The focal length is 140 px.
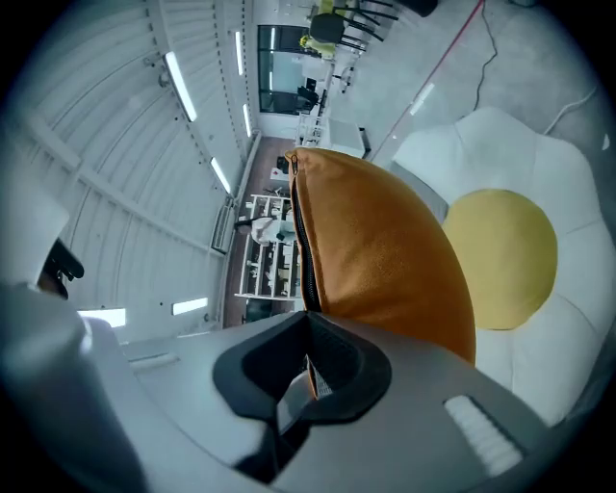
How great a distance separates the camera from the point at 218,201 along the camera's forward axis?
12.642 ft

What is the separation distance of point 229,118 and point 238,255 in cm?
432.6

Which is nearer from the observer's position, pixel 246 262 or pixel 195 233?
pixel 195 233

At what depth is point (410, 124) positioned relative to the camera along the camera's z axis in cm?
70.6

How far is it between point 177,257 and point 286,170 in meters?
2.966

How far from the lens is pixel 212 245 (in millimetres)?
3616

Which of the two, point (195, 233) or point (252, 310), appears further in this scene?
point (252, 310)

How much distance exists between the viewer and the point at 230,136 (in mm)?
3699

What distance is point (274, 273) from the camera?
4006 mm

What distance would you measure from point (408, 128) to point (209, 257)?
442.2 centimetres

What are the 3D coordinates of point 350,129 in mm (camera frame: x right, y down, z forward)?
(448, -1189, 1276)

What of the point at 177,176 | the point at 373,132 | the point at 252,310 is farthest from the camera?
the point at 252,310

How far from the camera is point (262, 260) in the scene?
13.433 feet

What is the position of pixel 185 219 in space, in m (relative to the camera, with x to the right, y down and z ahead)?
(-2.569, -0.500, 2.516)

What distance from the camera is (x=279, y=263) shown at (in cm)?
414.8

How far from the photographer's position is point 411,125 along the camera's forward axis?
2.290 feet

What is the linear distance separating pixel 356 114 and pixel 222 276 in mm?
5150

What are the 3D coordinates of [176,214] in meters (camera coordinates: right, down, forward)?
(-2.519, -0.550, 2.222)

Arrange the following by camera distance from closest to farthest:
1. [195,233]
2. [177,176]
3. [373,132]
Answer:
[373,132] → [177,176] → [195,233]

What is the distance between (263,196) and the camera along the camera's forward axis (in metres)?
4.404

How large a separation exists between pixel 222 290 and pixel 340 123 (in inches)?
195.29

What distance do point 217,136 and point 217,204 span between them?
6.255 feet

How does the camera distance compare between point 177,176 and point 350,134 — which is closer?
point 350,134
